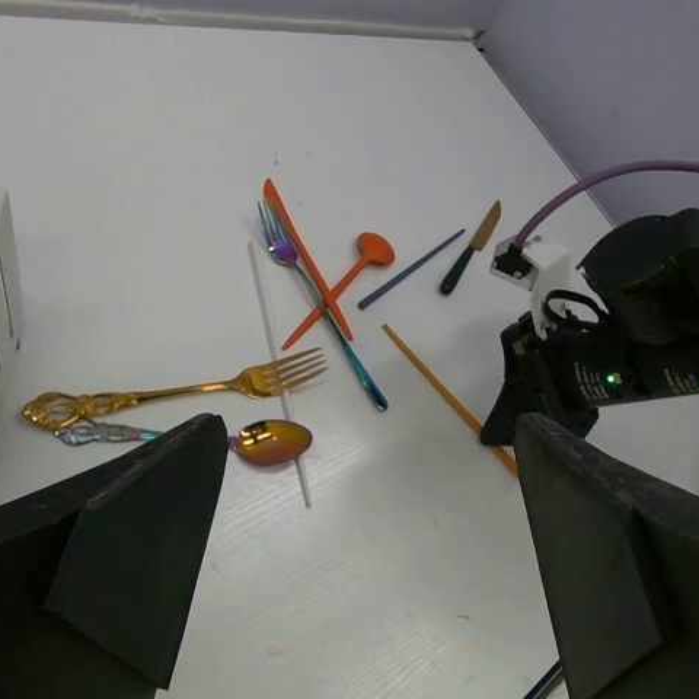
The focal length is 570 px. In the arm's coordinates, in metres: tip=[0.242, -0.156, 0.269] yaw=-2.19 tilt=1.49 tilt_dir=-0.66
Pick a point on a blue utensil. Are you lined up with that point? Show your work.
Blue utensil: at (281, 248)
Where the gripper would land if lowered vertically: (202, 601)
Offset right in the picture ≈ 0.015 m
Offset up in the picture ≈ 0.287 m
Picture right, in the arm's axes = (cos(yaw), sin(yaw)) = (cos(-2.19), sin(-2.19)) = (-0.580, -0.814)
Picture up, in the arm's axes = (-sin(yaw), cos(yaw)) = (0.814, -0.580)
Move = offset right · picture right + offset up · picture up = 0.015 · (-0.580, -0.814) + 0.287 · (0.814, -0.580) = (0.225, -0.179) m
New position = tip + move = (0.242, -0.156) + (0.225, -0.179) = (0.467, -0.335) m
Distance to move = √(0.225² + (-0.179)²) = 0.288 m
Lined up (within 0.02 m)? 0.288 ≥ 0.02, so no
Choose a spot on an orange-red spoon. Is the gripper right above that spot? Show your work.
Orange-red spoon: at (376, 251)
Where the gripper would land if lowered vertically: (202, 601)
Offset right in the picture ≈ 0.104 m
Offset up in the picture ≈ 0.319 m
Picture right, in the arm's axes = (cos(yaw), sin(yaw)) = (cos(-2.19), sin(-2.19)) = (-0.580, -0.814)
Picture up, in the arm's axes = (-sin(yaw), cos(yaw)) = (0.814, -0.580)
Move = offset right · picture right + offset up · picture up = 0.104 · (-0.580, -0.814) + 0.319 · (0.814, -0.580) = (0.199, -0.270) m
New position = tip + move = (0.242, -0.156) + (0.199, -0.270) = (0.441, -0.426) m
Distance to move = √(0.199² + (-0.270)²) = 0.335 m
Lined up (within 0.02 m)? 0.335 ≥ 0.02, so no
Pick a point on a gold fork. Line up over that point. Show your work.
Gold fork: at (53, 411)
Where the gripper would land if lowered vertically: (202, 601)
Offset right in the picture ≈ -0.111 m
Offset up in the picture ≈ 0.101 m
Picture right, in the arm's axes = (cos(yaw), sin(yaw)) = (cos(-2.19), sin(-2.19)) = (-0.580, -0.814)
Picture up, in the arm's axes = (-sin(yaw), cos(yaw)) = (0.814, -0.580)
Move = offset right · picture right + offset up · picture up = -0.111 · (-0.580, -0.814) + 0.101 · (0.814, -0.580) = (0.147, 0.032) m
New position = tip + move = (0.242, -0.156) + (0.147, 0.032) = (0.389, -0.124) m
Distance to move = √(0.147² + 0.032²) = 0.150 m
Lined up before the move (within 0.02 m)? 0.150 ≥ 0.02, so no
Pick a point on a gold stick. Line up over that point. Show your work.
Gold stick: at (460, 408)
Where the gripper would land if lowered vertically: (202, 601)
Offset right in the picture ≈ 0.195 m
Offset up in the picture ≈ 0.176 m
Picture right, in the arm's axes = (cos(yaw), sin(yaw)) = (cos(-2.19), sin(-2.19)) = (-0.580, -0.814)
Picture up, in the arm's axes = (-sin(yaw), cos(yaw)) = (0.814, -0.580)
Move = offset right · picture right + offset up · picture up = 0.195 · (-0.580, -0.814) + 0.176 · (0.814, -0.580) = (0.030, -0.261) m
New position = tip + move = (0.242, -0.156) + (0.030, -0.261) = (0.272, -0.417) m
Distance to move = √(0.030² + (-0.261)²) = 0.263 m
Lined up before the move (within 0.02 m)? 0.263 ≥ 0.02, so no
